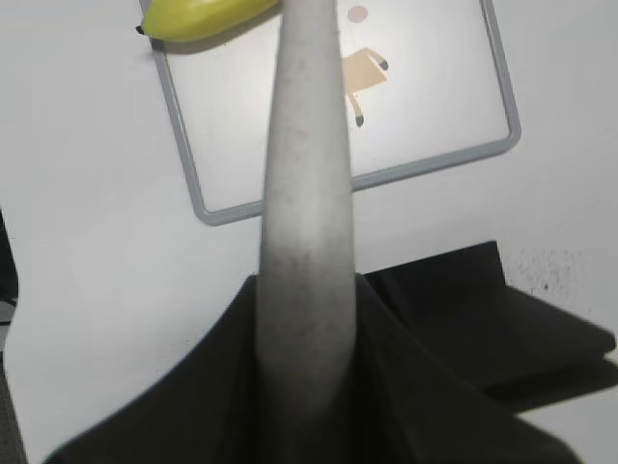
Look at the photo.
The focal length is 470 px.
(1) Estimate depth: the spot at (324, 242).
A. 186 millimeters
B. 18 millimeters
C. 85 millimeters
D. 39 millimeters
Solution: C.
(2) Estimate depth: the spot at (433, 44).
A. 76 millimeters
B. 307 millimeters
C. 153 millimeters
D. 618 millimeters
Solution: B.
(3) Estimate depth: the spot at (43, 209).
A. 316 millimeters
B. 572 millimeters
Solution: A.
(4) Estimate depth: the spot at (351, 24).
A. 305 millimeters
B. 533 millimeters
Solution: A.
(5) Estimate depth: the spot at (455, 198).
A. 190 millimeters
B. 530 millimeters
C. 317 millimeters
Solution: C.
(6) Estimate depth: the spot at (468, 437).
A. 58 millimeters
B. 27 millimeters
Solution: A.
